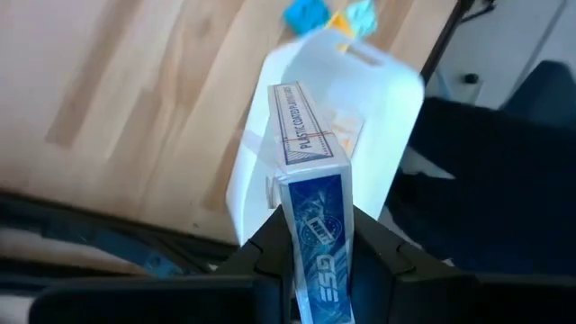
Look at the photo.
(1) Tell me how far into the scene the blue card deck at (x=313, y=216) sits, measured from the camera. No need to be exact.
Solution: Its depth is about 8 cm.
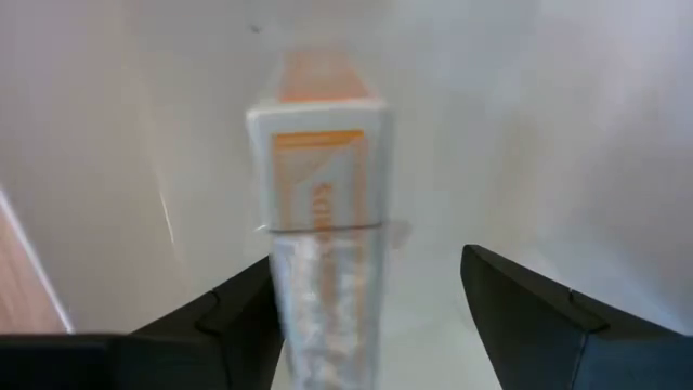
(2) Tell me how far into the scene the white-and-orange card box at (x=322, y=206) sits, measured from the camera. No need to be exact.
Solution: Its depth is about 7 cm.
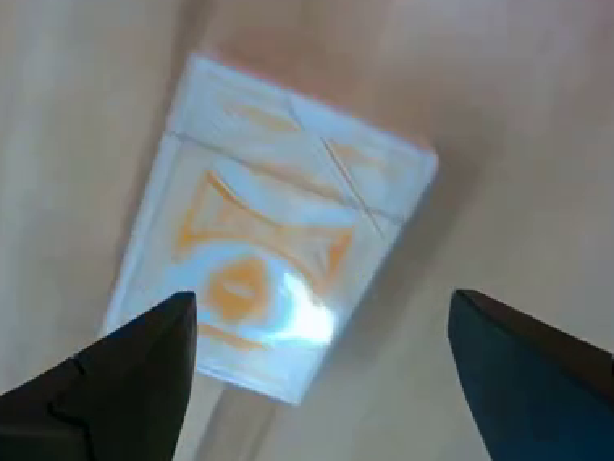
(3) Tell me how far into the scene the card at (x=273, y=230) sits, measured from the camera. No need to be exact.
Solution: Its depth is about 14 cm.
